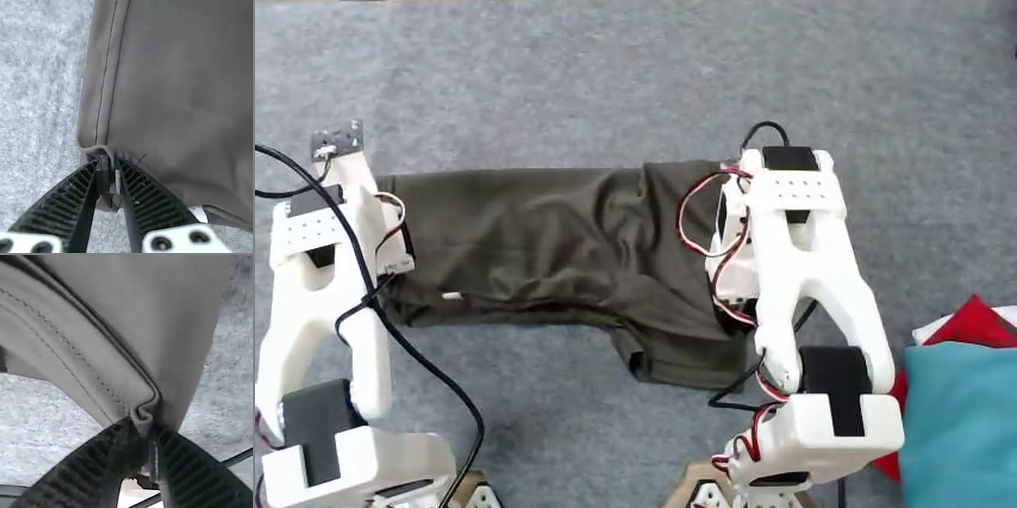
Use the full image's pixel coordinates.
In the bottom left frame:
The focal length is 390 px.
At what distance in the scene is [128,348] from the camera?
0.141 m

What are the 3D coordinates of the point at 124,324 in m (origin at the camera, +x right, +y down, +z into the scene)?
(-0.001, -0.020, 0.137)

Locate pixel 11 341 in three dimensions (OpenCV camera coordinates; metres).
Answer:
(-0.043, -0.015, 0.150)

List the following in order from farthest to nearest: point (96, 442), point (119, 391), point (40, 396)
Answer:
point (40, 396) → point (119, 391) → point (96, 442)

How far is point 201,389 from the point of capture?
7.07 inches

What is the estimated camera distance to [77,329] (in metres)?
0.140

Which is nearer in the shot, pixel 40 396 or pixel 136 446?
pixel 136 446

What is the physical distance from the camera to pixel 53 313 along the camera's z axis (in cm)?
13.8

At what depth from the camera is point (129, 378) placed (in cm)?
14.3

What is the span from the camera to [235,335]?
15.2 cm

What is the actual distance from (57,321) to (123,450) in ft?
0.173

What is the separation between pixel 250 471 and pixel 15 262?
177mm

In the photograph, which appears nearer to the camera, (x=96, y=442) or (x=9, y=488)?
(x=96, y=442)

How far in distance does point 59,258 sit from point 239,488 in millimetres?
91

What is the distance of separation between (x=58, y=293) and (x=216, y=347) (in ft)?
0.219

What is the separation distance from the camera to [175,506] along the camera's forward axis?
95 millimetres

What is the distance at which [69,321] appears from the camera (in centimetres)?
13.9

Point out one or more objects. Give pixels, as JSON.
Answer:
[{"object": "shirt", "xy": [113, 279]}]
